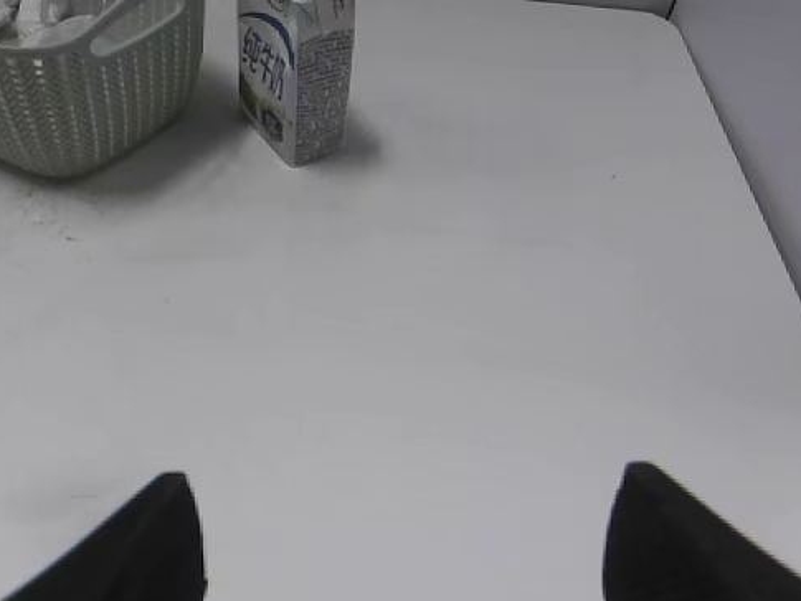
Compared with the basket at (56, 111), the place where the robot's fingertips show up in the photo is lower.
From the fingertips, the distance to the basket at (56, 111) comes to 0.365m.
